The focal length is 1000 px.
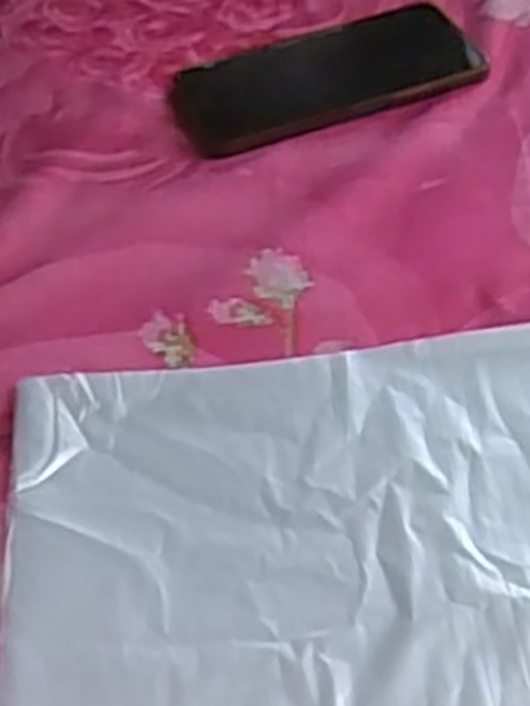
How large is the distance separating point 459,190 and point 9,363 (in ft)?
0.76

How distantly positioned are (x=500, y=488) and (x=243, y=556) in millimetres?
102

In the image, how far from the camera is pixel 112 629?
1.175ft

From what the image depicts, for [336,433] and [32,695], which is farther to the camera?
[336,433]

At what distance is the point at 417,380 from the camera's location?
41.9 cm

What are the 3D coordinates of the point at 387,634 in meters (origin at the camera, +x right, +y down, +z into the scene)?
(0.043, 0.099, 0.348)

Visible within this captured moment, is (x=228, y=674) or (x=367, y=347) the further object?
(x=367, y=347)

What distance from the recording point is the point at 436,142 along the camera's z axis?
1.693 ft

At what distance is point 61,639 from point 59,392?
110mm

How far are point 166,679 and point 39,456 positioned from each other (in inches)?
4.28

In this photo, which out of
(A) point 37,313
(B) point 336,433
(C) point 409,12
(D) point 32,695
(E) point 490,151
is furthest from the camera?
(C) point 409,12

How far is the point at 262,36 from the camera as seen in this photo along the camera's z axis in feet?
1.95

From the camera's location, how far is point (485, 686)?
0.33 meters

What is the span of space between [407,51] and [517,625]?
332 mm

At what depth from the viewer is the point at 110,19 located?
2.012 feet

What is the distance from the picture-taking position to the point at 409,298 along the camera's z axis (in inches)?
17.56

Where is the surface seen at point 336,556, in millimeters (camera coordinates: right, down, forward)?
(27, 76, 370)

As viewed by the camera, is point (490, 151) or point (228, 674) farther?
point (490, 151)

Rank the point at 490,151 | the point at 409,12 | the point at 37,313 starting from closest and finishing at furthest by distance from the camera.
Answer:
1. the point at 37,313
2. the point at 490,151
3. the point at 409,12

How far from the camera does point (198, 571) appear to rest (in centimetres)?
37.2

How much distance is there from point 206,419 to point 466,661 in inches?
5.66

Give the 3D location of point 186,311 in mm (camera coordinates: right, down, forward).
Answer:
(-35, -18, 447)

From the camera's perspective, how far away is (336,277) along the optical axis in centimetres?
45.6
